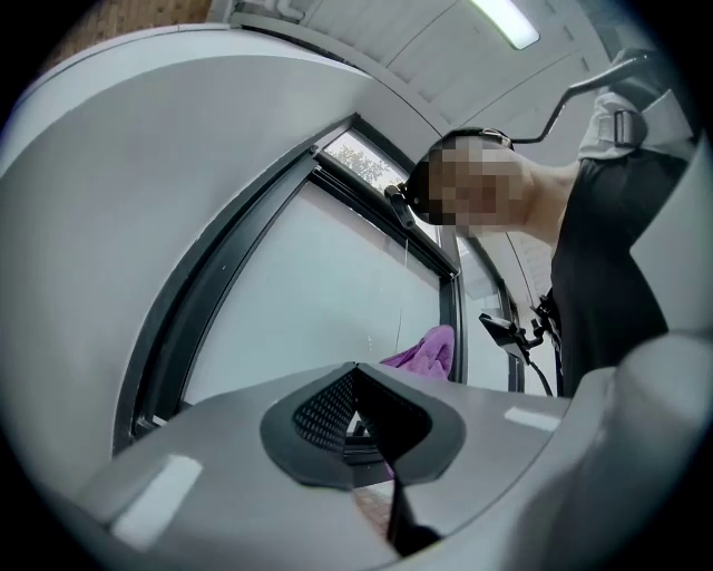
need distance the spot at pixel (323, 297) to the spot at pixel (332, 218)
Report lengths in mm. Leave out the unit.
267
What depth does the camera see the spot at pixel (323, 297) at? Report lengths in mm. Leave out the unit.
434
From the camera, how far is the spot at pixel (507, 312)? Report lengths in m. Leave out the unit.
1.657
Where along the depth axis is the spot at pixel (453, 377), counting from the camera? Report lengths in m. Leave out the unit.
0.556
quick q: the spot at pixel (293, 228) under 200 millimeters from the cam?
no
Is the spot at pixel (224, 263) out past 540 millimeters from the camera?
no
